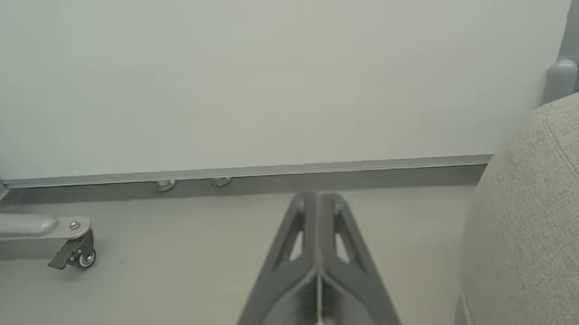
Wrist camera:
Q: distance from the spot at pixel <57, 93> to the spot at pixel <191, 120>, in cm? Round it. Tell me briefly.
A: roughly 21 centimeters
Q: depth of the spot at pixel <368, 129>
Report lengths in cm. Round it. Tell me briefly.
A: Estimated at 69 centimeters.
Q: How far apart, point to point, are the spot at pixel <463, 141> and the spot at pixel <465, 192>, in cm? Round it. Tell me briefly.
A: It comes to 11 centimeters.
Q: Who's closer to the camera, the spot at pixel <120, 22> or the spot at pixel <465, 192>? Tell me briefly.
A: That's the spot at pixel <120, 22>.
